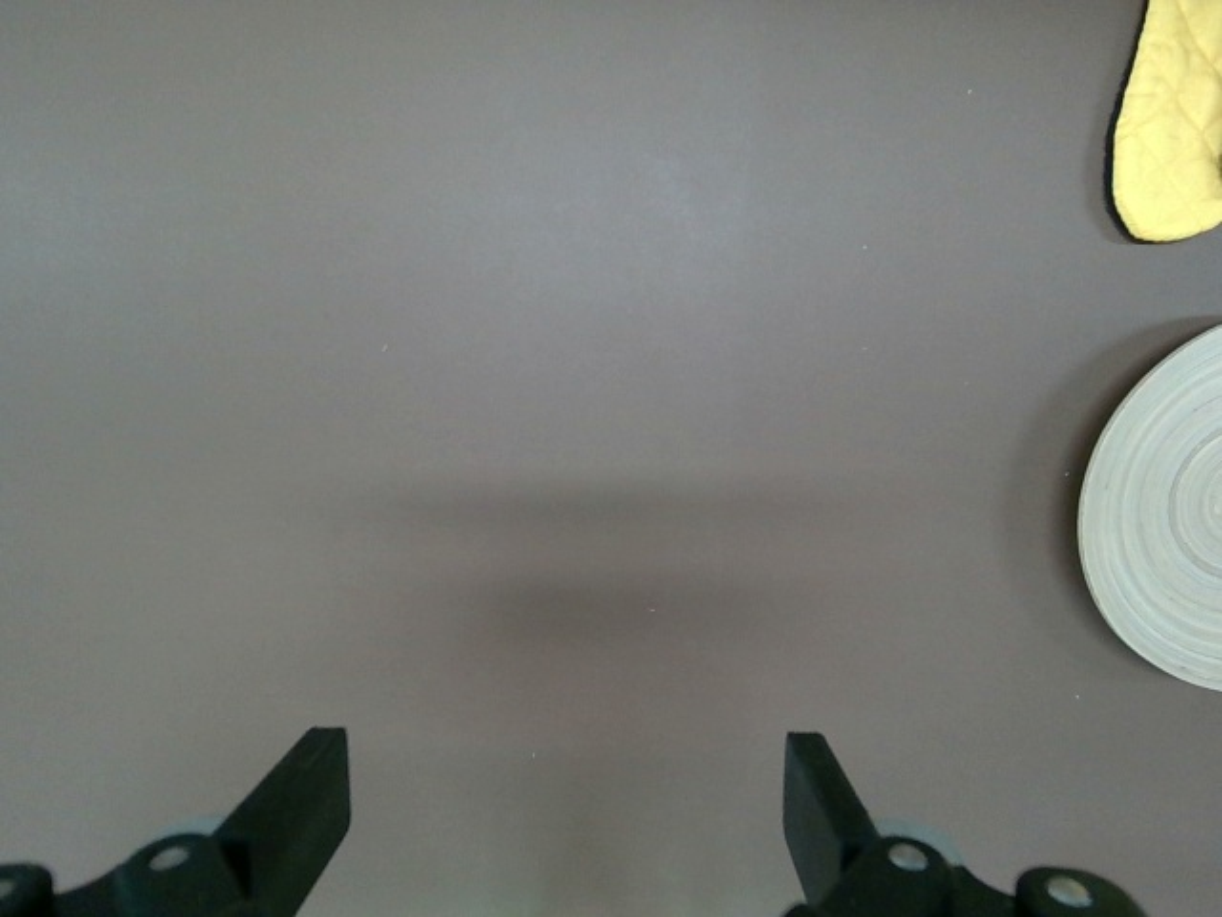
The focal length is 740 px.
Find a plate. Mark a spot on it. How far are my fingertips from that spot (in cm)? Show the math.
Where the fingertips would meet: at (570, 746), depth ≈ 16.4 cm
Plate: at (1152, 488), depth ≈ 56.5 cm
Forward = object depth - fingertip depth = 56.5 - 16.4 = 40.1 cm
Right of the fingertips ≈ 42.3 cm
Down from the fingertips ≈ -4.6 cm
Straight-line distance = √(forward² + right² + down²) = √(40.1² + 42.3² + (-4.6)²) = 58.5 cm
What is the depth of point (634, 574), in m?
0.59
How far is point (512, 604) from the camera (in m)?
0.60
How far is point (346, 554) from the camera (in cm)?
59.2
